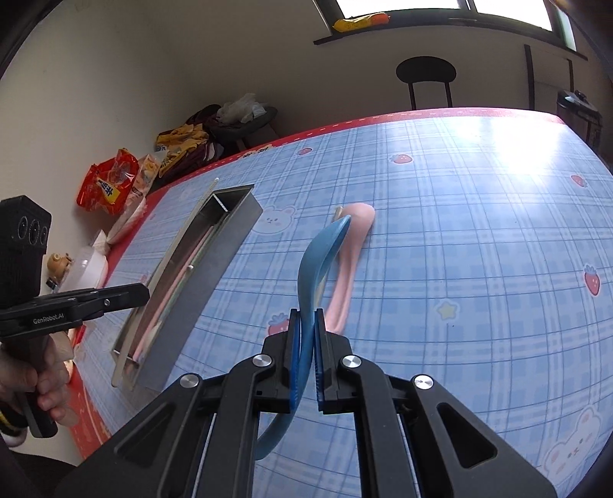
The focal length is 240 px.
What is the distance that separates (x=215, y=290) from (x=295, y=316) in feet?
0.584

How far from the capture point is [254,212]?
11.89 inches

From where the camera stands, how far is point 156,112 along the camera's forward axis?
2.773ft

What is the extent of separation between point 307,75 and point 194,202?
87.9 cm

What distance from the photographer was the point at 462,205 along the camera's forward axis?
0.192 m

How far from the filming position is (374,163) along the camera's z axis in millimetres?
287

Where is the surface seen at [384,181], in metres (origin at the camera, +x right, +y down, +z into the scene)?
(0.093, -0.087, 0.258)

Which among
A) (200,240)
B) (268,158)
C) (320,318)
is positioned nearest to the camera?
(320,318)

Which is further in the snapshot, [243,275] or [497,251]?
[243,275]

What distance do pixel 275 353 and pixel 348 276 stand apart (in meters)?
0.118

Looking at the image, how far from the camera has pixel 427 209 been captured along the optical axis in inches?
8.20

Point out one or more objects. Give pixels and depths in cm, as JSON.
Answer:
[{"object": "blue spoon", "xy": [318, 263], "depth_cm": 11.7}]

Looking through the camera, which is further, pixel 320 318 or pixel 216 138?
pixel 216 138

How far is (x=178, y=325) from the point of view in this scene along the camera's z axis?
21.6cm

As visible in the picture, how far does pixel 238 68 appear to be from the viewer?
34.91 inches

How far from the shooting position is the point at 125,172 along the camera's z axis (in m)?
0.627

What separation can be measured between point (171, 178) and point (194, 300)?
2.463ft

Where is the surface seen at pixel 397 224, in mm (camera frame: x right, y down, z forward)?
(88, -30, 212)
